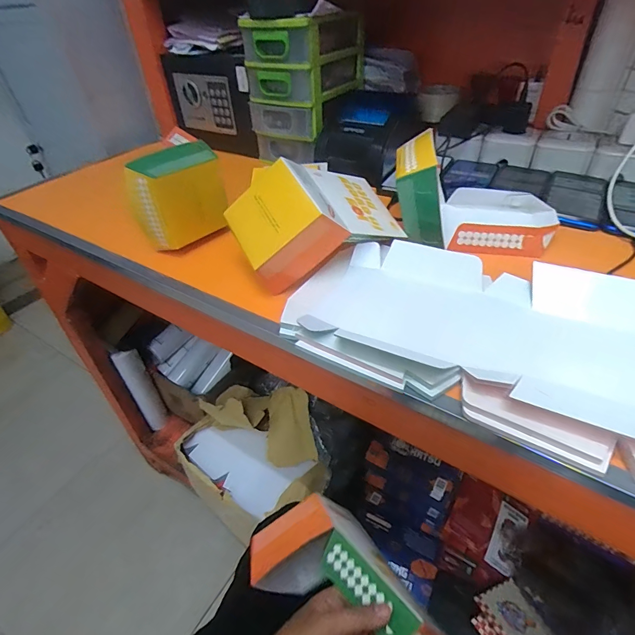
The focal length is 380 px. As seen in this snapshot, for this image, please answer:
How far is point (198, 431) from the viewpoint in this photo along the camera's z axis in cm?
91.8

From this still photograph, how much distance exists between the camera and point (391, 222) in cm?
47.2

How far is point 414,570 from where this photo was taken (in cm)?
75.8

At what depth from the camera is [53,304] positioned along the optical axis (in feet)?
2.482

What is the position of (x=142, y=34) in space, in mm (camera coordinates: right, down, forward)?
(-339, -549, 739)

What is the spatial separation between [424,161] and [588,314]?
22.4 cm

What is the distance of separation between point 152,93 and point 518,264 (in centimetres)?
81.5

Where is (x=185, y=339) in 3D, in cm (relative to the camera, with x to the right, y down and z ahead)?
(-37.7, 6.2, 108.3)

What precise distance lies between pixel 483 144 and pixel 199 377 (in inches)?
34.53

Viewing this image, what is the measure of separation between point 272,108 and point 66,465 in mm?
1392

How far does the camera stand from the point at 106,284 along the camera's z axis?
2.673 feet

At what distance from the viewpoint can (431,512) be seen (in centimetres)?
79.9

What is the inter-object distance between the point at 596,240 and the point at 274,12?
0.591 meters

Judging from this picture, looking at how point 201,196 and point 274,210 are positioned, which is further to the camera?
point 201,196

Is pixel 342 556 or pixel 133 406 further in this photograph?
pixel 133 406

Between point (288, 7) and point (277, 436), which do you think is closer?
point (288, 7)

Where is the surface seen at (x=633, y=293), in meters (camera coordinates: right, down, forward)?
(0.281, -0.021, 0.338)

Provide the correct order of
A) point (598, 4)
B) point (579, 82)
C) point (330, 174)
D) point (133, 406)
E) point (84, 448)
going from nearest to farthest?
point (330, 174) < point (598, 4) < point (579, 82) < point (133, 406) < point (84, 448)

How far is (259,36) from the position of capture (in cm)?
59.7

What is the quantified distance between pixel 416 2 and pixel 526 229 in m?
0.497

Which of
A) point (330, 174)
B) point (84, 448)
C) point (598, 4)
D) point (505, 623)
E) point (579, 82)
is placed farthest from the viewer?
point (84, 448)

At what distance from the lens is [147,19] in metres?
0.730

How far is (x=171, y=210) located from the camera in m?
0.459
